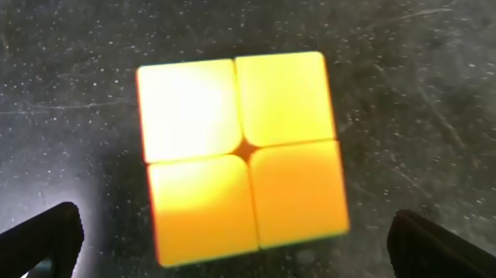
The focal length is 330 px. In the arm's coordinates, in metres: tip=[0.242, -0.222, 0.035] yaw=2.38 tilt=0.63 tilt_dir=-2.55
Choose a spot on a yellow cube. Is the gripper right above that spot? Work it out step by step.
Yellow cube: at (243, 158)
Spot straight below the gripper: (236, 212)
Gap right in the image ≈ -0.001 m
Gap up in the image ≈ 0.017 m
Image right, in the arm's axes = (cos(yaw), sin(yaw)) = (cos(2.38), sin(2.38)) = (-0.724, 0.690)
Image up, in the arm's axes = (-sin(yaw), cos(yaw)) = (-0.690, -0.724)
Move = gap right × image right + gap up × image up = -0.001 × (-0.724, 0.690) + 0.017 × (-0.690, -0.724) = (-0.011, -0.013) m
New position = tip + move = (0.242, -0.222) + (-0.011, -0.013) = (0.231, -0.235) m
Length of the move = √((-0.011)² + (-0.013)²) = 0.017 m
Lined up (within 0.02 m)? 0.017 < 0.02, so yes
